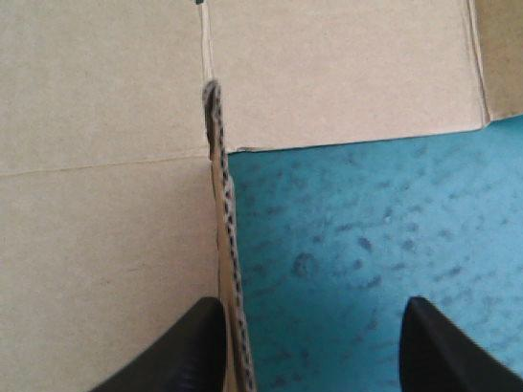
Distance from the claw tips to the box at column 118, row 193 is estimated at 101 mm.
